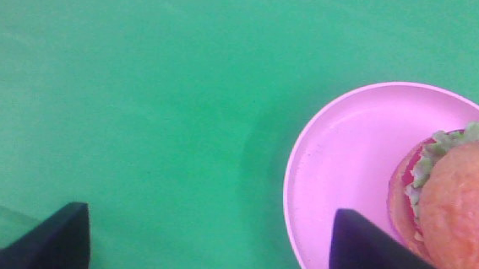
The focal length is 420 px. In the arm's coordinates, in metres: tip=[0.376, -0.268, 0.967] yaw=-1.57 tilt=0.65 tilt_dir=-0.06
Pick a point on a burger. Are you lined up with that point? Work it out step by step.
Burger: pixel (451, 208)
Going straight down, the gripper lands at: (194, 242)
Gap right in the picture ≈ 0.153 m
Gap up in the picture ≈ 0.019 m
Picture right, in the arm's axes = (cos(yaw), sin(yaw)) = (cos(-1.57), sin(-1.57)) = (0.001, -1.000)
Picture up, in the arm's axes = (-sin(yaw), cos(yaw)) = (1.000, 0.001)
Move = gap right × picture right + gap up × picture up = 0.153 × (0.001, -1.000) + 0.019 × (1.000, 0.001) = (0.019, -0.153) m
Goal = tip + move = (0.376, -0.268) + (0.019, -0.153) = (0.395, -0.421) m
Distance to move = √(0.019² + (-0.153)²) = 0.154 m
Lined up (within 0.02 m)? 0.154 ≥ 0.02, so no
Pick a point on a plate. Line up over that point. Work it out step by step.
Plate: pixel (333, 167)
Going straight down, the gripper lands at: (194, 242)
Gap right in the picture ≈ 0.115 m
Gap up in the picture ≈ 0.061 m
Picture right, in the arm's axes = (cos(yaw), sin(yaw)) = (cos(-1.57), sin(-1.57)) = (0.001, -1.000)
Picture up, in the arm's axes = (-sin(yaw), cos(yaw)) = (1.000, 0.001)
Move = gap right × picture right + gap up × picture up = 0.115 × (0.001, -1.000) + 0.061 × (1.000, 0.001) = (0.061, -0.115) m
Goal = tip + move = (0.376, -0.268) + (0.061, -0.115) = (0.437, -0.383) m
Distance to move = √(0.061² + (-0.115)²) = 0.130 m
Lined up already (within 0.02 m)? 0.130 ≥ 0.02, so no
